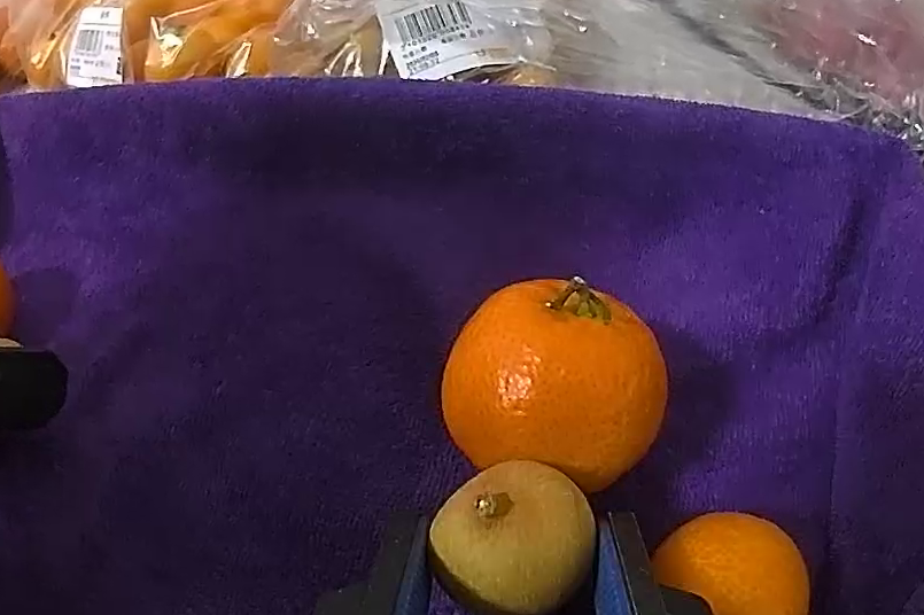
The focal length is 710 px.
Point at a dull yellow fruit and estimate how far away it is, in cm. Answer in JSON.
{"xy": [514, 540], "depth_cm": 10.5}
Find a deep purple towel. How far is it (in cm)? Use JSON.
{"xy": [294, 216], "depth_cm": 19.9}
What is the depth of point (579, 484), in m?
0.13
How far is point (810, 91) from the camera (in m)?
0.19
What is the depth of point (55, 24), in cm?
26.3
